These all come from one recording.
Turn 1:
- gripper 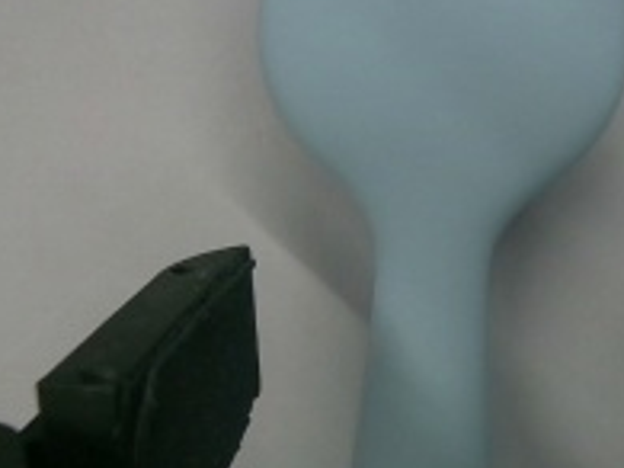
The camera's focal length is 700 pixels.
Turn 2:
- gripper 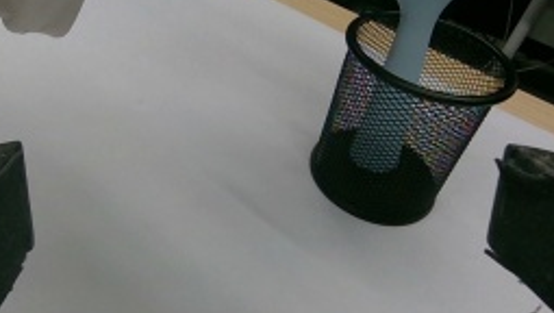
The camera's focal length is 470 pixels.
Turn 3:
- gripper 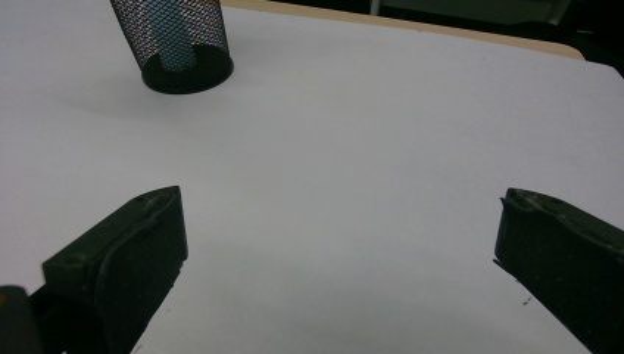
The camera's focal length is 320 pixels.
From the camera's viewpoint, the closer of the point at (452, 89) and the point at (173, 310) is the point at (173, 310).
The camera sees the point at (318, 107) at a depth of 26.4 centimeters.
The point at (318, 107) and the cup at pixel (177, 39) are 12.0 centimeters apart.
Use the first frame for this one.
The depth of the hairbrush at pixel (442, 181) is 11.9 centimeters.
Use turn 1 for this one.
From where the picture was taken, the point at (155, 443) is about 7.2 centimeters away.
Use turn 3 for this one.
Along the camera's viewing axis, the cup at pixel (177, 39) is 24.4 centimeters out.
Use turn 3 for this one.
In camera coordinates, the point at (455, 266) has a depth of 16.8 centimeters.
